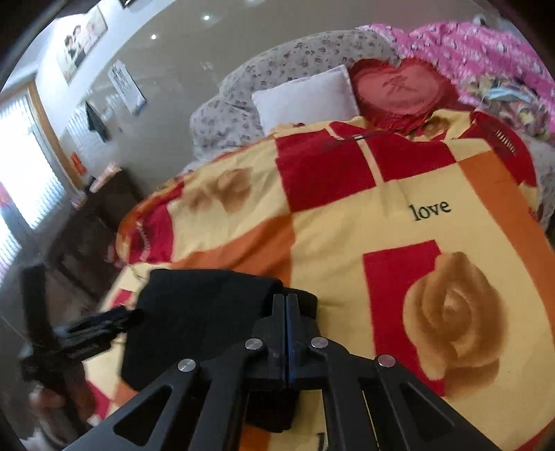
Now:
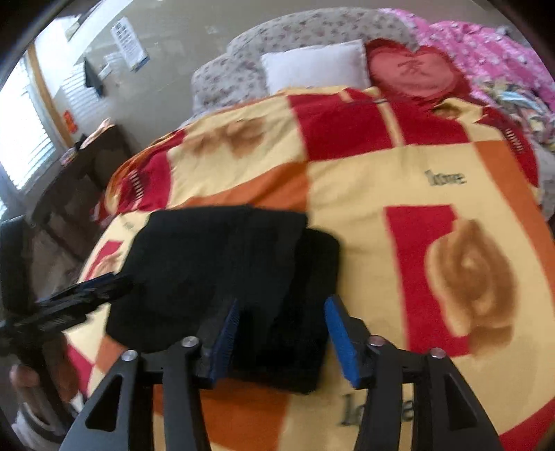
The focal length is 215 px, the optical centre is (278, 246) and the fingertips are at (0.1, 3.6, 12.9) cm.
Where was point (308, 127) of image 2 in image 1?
[290, 178]
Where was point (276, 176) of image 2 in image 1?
[263, 231]
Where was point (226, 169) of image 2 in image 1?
[219, 224]
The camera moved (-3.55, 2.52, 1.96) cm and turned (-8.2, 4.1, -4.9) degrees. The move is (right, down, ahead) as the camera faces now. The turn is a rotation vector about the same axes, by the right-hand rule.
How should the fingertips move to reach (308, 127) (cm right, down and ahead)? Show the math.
Same point in image 1: (290, 178)
Lens distortion: too large to triangulate
Estimated depth ≈ 26.7 cm
Right of the camera ≈ 4.2 cm
Down from the camera ≈ -16.7 cm
Offset = (right, down, depth) - fingertips = (4.2, -16.7, 26.7) - (0.1, 3.6, 12.9) = (4.1, -20.3, 13.8) cm
Between the fingers? no
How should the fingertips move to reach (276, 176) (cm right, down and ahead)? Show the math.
Same point in image 1: (263, 231)
Lens distortion: small
Without the rotation = (263, 231) rotated by (8.2, -4.1, 4.9) degrees = (250, 197)
Parallax in x = 250 - 276 = -26 px
Pixels from centre = 250 - 278 = -28 px
Depth = (focal length * move right - pixels from centre * move ahead) / parallax = (215 * (-3.55) - (-28) * 1.96) / (-26) = (-763.25 - (-54.88)) / (-26) = -708.37 / (-26) = 27.2 cm
Right of the camera ≈ -0.3 cm
Down from the camera ≈ -9.2 cm
Offset = (right, down, depth) - fingertips = (-0.3, -9.2, 27.2) - (0.1, 3.6, 12.9) = (-0.4, -12.8, 14.3) cm
Between the fingers? no
